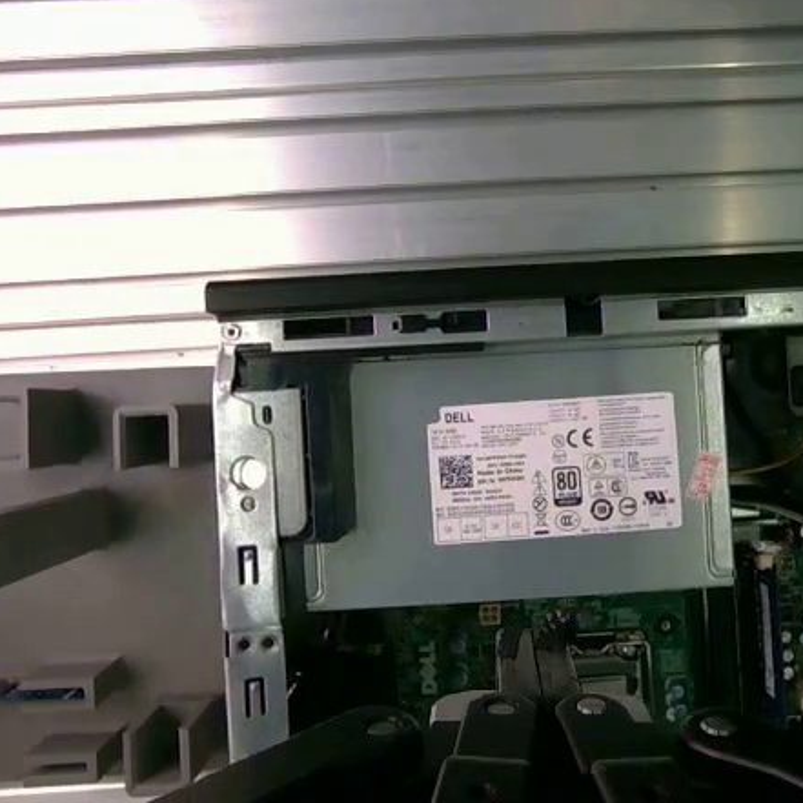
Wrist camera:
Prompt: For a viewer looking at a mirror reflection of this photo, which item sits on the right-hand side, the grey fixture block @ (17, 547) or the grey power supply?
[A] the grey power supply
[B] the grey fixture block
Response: [B] the grey fixture block

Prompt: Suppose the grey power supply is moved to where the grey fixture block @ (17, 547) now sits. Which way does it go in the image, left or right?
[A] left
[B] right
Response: [A] left

